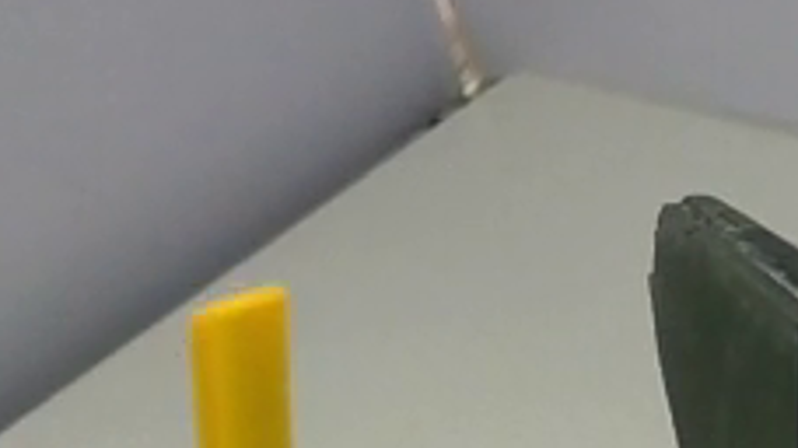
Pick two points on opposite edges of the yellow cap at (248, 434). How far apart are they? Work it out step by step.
Actual size ≈ 1.3 cm
Edges: (196, 436), (287, 433)
Size in pixels = √((287 - 196)² + (436 - 433)²) = 91 px
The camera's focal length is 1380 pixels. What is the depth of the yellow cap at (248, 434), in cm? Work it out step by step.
Depth = focal length × actual size / size in pixels = 1380 × 1.3 / 91 = 19.7 cm
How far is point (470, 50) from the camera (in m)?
0.996
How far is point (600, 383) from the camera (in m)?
0.651
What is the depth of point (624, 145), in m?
0.826
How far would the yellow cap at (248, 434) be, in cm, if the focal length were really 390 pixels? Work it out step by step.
Depth = focal length × actual size / size in pixels = 390 × 1.3 / 91 = 5.6 cm
